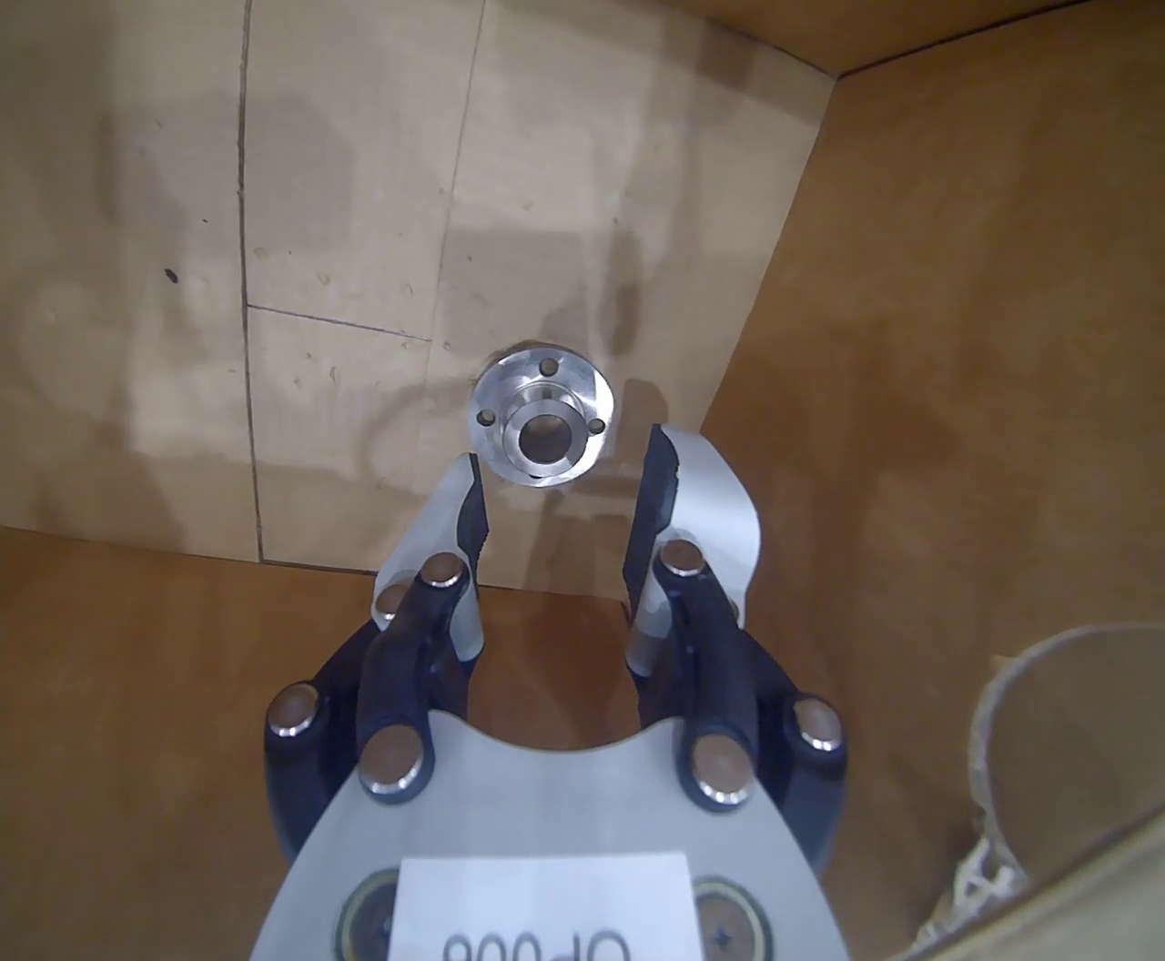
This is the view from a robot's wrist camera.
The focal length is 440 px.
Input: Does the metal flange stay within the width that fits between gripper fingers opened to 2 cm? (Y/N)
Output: N
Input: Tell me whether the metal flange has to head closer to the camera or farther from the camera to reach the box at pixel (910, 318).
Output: Closer
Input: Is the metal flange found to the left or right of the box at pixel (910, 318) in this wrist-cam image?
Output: Left
